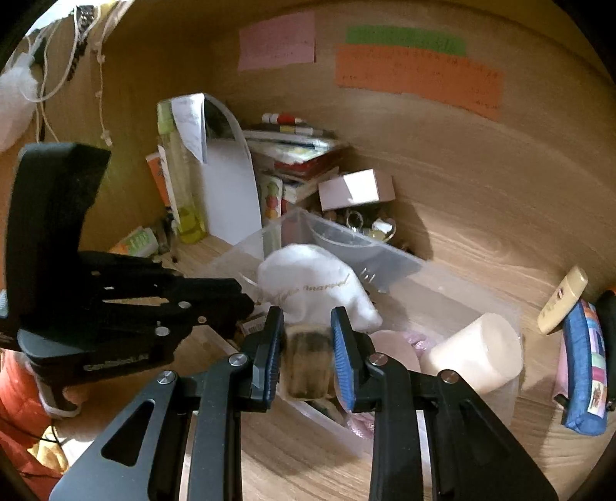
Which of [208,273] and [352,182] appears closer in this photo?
[208,273]

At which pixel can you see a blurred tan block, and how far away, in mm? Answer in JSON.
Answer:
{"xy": [308, 358], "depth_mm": 107}

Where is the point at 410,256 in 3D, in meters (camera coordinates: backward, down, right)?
(-0.197, 0.000, 0.095)

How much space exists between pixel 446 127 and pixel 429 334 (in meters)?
0.228

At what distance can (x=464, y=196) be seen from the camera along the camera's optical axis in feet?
0.762

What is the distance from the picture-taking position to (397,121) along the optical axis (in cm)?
23.4

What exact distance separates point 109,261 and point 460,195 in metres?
0.352

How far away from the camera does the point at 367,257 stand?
233 mm

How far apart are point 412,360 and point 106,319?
177 millimetres

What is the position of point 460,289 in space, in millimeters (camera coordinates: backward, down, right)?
(-176, 30, 138)

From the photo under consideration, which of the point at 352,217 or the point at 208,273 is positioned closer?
the point at 208,273

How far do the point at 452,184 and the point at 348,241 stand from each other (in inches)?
5.91

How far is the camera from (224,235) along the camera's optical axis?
338 millimetres

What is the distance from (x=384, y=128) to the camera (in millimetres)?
249

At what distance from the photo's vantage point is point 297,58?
245mm

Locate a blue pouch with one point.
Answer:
[581,365]

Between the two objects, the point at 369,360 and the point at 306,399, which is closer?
the point at 369,360

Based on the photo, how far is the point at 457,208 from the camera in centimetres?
24.6

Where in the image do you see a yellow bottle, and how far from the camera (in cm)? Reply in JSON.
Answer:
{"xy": [180, 180], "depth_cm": 28.7}

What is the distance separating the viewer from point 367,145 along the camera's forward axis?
10.79 inches

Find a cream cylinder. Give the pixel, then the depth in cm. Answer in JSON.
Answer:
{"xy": [477, 351], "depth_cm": 10.7}

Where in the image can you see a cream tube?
(562, 301)
